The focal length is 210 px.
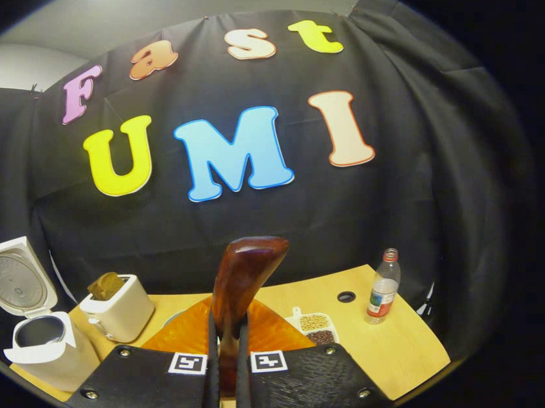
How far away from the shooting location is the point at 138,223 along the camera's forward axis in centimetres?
66.2

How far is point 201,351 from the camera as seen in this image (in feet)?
0.224

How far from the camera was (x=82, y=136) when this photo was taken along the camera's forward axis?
575 millimetres

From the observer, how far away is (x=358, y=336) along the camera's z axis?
14.37 inches

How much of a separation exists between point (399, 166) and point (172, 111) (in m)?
0.847

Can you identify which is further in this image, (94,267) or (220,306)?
(94,267)

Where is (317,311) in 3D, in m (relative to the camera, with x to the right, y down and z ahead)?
(0.139, 0.326, 0.494)

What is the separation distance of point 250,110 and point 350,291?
730 mm

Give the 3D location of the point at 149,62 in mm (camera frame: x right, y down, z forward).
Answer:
(-473, -716, 579)

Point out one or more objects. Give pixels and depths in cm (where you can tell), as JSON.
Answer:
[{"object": "table", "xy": [406, 354]}, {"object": "bottle", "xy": [383, 287], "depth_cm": 36.5}, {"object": "open rice cooker", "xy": [44, 351]}]

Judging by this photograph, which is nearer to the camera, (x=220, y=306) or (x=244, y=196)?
(x=220, y=306)

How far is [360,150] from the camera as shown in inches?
26.44

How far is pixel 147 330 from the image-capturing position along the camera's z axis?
42.3 cm

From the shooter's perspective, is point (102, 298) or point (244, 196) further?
point (244, 196)

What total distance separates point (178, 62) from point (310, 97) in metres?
0.546

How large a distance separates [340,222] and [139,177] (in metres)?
0.743

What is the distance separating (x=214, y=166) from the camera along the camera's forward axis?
663 millimetres

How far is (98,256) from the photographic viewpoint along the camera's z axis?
0.652 m
